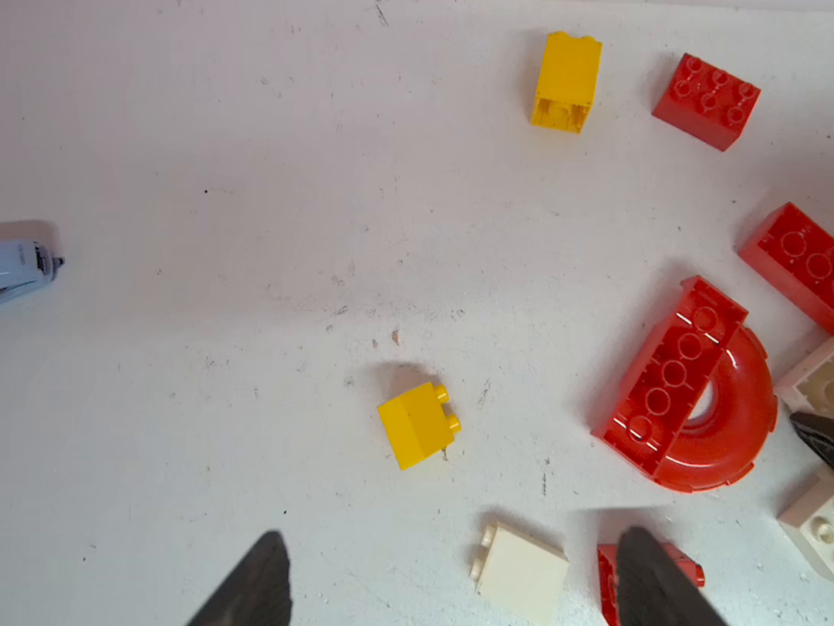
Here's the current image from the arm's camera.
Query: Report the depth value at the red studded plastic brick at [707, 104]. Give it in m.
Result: 0.297 meters.
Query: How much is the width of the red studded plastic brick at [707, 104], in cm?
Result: 4.6 centimeters.
